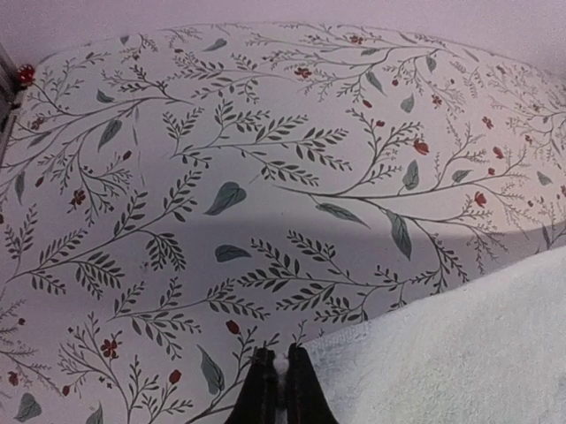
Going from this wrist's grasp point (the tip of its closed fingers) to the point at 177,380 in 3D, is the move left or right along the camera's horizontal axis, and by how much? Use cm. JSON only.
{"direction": "left", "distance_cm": 6.5}

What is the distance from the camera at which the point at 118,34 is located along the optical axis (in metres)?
0.263

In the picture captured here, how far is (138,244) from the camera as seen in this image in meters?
0.189

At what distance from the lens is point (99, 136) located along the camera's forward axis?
0.216m

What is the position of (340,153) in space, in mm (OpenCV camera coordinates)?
(47, -43, 232)

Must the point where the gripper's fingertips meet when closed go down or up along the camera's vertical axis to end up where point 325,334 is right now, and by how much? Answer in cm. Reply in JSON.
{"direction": "down", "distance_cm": 3.0}

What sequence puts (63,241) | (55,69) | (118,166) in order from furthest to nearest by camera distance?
(55,69), (118,166), (63,241)

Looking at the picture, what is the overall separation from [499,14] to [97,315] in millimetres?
540

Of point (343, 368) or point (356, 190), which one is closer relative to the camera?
point (343, 368)

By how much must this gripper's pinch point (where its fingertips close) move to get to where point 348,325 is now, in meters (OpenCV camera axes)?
(0.044, 0.026, 0.091)

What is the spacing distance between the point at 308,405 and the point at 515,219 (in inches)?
11.04

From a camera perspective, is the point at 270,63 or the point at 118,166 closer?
the point at 118,166

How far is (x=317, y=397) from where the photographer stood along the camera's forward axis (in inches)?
2.52

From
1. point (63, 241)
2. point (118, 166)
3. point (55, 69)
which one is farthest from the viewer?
point (55, 69)

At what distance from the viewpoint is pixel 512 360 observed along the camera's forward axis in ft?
0.528

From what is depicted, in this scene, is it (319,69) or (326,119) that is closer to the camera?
(326,119)

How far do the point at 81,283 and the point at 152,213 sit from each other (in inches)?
2.86

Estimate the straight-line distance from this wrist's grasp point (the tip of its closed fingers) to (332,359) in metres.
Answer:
0.076

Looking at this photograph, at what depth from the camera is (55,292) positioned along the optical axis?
16.8 centimetres

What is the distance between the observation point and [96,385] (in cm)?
15.0

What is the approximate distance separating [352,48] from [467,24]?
186 millimetres

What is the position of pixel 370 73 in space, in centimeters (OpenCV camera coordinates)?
(9.0, -13.4, 27.3)

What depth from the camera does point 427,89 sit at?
0.277 metres

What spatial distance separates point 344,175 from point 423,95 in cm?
14.1

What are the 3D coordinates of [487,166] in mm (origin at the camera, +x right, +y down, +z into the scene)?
(205, -41, 249)

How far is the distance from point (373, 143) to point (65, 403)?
31.0 cm

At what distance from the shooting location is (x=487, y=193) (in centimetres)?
23.7
